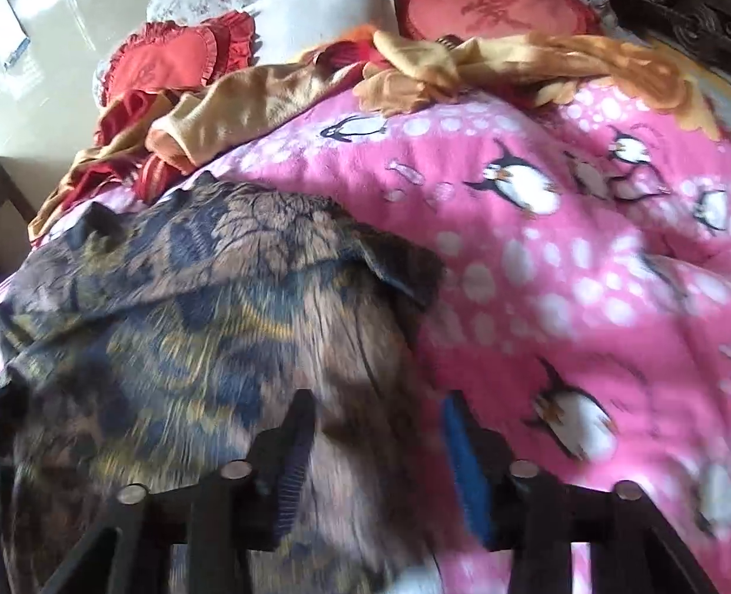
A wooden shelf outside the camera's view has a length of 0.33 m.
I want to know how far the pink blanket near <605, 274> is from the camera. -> 6.3 in
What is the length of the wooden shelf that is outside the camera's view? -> The wooden shelf has a length of 0.33 m.
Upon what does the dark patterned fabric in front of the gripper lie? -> On the pink blanket
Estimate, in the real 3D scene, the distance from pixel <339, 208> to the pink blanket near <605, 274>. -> 5.5 in
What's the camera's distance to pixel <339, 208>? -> 6.5 in
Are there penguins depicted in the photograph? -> Yes
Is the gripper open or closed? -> Open
